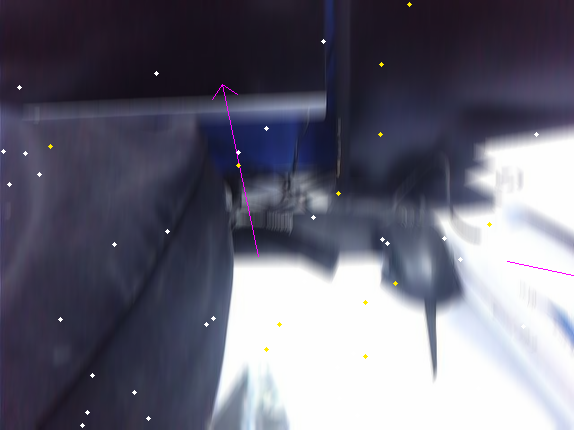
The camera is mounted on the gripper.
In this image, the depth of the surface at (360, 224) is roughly 474 mm.
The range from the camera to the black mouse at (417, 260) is 355 mm.
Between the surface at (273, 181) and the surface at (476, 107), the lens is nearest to the surface at (476, 107).
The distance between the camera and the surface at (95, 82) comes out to 425 mm.
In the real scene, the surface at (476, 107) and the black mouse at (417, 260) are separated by 187 mm, point to point.
